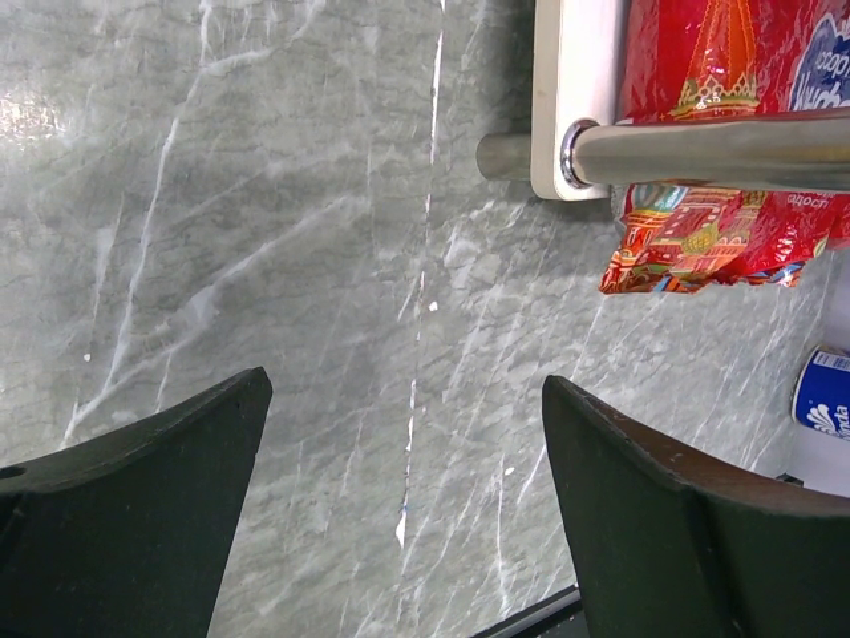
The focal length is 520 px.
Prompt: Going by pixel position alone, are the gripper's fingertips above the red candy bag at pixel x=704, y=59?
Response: No

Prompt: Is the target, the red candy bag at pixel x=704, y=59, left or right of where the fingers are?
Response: Right

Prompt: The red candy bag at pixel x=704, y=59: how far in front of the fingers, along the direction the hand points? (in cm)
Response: Roughly 12.6 centimetres

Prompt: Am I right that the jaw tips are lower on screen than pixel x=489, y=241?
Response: Yes

